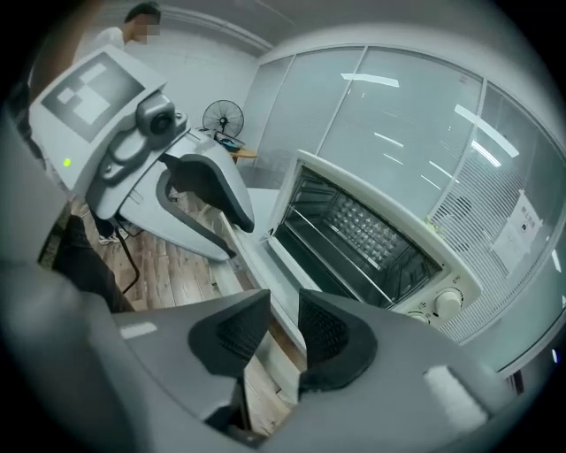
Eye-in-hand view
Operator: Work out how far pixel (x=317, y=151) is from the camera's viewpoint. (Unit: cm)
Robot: 121.3 cm
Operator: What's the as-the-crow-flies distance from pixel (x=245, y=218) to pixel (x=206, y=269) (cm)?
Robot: 112.5 cm
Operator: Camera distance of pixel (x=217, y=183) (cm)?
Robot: 11.2 cm
